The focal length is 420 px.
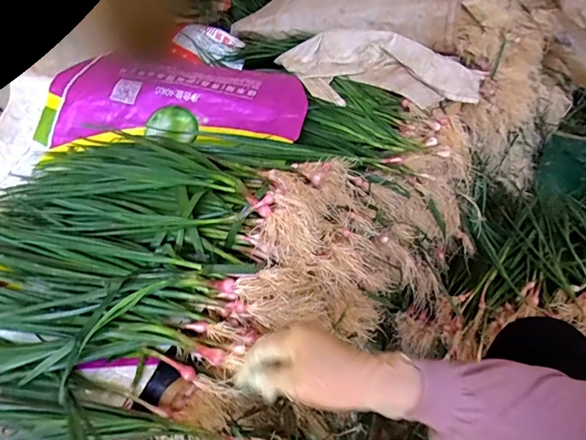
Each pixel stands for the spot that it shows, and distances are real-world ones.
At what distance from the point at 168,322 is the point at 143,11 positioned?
847 mm

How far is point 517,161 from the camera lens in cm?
120.0

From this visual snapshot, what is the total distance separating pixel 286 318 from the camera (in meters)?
0.538

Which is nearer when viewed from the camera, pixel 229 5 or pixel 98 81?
pixel 98 81

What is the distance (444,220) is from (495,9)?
0.410m

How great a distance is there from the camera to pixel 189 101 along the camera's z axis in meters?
0.832

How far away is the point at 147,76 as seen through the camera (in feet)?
2.861

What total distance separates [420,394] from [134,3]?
41.97 inches

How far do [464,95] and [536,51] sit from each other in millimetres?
277

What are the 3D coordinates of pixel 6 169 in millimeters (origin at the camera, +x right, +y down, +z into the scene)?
(-570, -100, 842)

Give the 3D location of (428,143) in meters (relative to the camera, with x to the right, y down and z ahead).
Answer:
(0.251, -0.141, 0.782)

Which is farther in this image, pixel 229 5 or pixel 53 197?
pixel 229 5

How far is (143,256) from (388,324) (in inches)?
23.55

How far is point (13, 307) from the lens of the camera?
21.26 inches

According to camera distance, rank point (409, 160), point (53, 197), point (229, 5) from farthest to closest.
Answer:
point (229, 5) > point (409, 160) > point (53, 197)

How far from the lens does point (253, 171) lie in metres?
0.621

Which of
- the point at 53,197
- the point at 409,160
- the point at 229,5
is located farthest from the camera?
the point at 229,5

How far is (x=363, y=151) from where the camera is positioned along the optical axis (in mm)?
786

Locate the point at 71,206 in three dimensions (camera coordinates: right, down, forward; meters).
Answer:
(-0.330, -0.020, 0.631)

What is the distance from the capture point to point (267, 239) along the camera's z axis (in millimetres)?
542

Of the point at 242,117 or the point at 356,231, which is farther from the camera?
the point at 242,117

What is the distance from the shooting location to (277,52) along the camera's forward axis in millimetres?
1008

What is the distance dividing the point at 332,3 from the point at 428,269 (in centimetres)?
60.0
